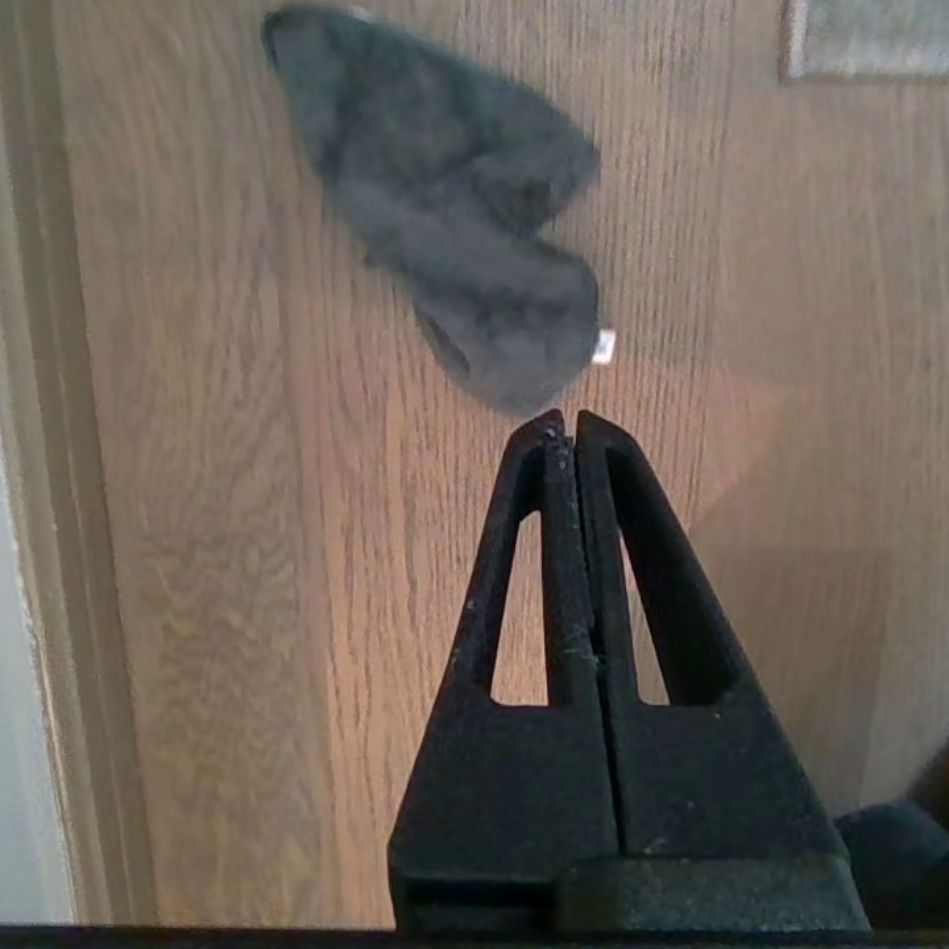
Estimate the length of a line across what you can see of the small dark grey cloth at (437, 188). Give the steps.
True size ~ 12.8 cm
Edge pixels: (363, 240), (555, 108)
Size in pixels = sqrt((555 - 363)**2 + (240 - 108)**2) = 233 px
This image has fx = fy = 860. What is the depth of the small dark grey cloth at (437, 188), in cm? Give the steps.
Depth = focal length * true size / size in pixels = 860 * 12.8 / 233 = 47.2 cm
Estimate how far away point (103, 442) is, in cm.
51.9
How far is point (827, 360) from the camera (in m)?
0.51
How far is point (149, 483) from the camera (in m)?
0.53
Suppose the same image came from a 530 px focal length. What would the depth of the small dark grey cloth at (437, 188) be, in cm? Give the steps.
Depth = focal length * true size / size in pixels = 530 * 12.8 / 233 = 29.1 cm
